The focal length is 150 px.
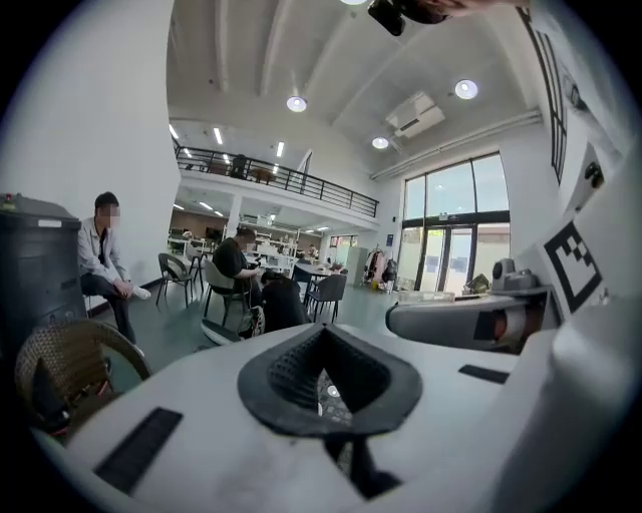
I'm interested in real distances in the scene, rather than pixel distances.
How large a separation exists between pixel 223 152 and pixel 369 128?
4717mm

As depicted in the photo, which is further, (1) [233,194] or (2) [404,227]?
(2) [404,227]

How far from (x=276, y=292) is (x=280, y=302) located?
0.102 meters

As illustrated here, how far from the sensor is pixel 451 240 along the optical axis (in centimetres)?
349.3

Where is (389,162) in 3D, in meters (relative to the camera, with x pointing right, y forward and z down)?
(2.560, 4.937, -3.427)

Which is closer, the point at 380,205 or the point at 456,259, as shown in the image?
the point at 456,259

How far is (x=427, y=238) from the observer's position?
4.196 meters

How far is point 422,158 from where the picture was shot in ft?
12.268

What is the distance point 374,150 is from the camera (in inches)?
200.45

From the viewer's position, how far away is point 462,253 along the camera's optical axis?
3182 millimetres

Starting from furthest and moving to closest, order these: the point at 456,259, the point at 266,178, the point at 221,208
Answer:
the point at 221,208, the point at 266,178, the point at 456,259

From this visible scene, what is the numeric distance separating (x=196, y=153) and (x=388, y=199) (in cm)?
695.0

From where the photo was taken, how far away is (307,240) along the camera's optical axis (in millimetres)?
6667

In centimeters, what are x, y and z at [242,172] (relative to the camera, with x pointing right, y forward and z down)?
(-229.9, 379.4, -234.1)

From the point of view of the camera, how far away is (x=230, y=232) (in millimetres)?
3682

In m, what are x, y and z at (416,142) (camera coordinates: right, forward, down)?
(3.057, 3.755, -3.573)

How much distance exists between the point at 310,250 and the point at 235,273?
5.131 meters

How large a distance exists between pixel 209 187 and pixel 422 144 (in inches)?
249.54

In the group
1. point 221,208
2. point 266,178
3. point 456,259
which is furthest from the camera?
point 221,208

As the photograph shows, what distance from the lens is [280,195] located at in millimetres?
4133

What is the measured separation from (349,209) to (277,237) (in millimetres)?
2640

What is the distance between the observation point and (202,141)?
437.7 cm
